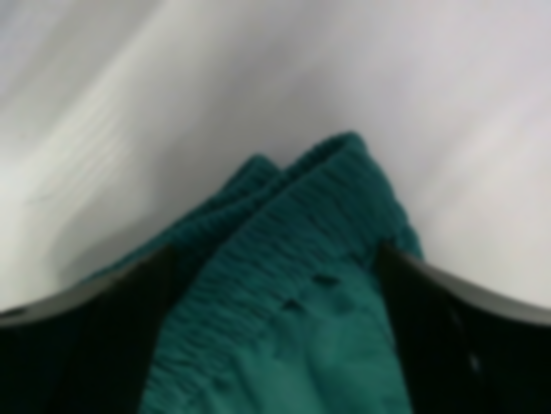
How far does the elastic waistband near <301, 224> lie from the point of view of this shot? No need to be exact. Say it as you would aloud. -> Fifteen centimetres
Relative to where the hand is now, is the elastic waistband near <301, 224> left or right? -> Right
